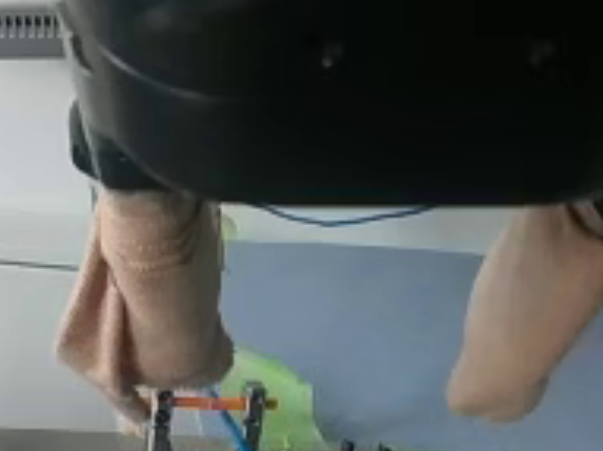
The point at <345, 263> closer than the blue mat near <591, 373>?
no
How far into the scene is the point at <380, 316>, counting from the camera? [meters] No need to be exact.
1.03 m
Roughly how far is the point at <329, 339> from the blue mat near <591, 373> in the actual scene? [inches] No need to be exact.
11 in
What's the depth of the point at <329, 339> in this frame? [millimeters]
961 mm
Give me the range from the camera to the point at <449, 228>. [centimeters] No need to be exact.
143 cm
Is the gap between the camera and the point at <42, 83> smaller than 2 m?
yes
